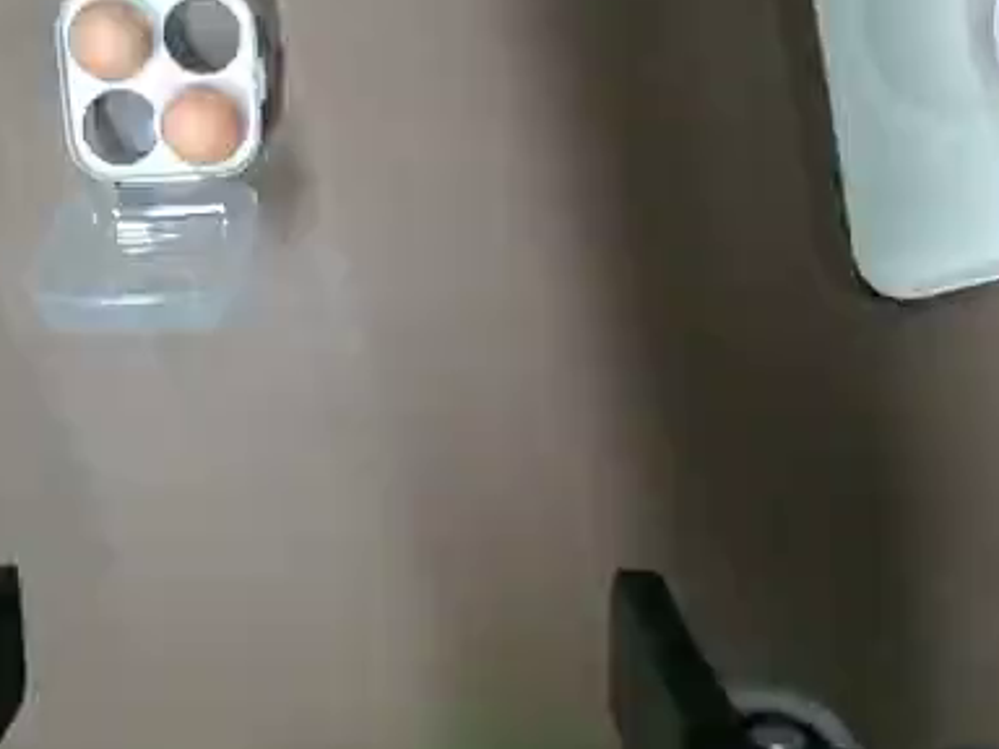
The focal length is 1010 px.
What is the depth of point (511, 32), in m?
0.551
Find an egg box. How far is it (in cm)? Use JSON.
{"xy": [159, 55], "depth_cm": 52.1}
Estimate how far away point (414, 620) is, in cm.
63.2
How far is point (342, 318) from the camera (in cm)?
58.9
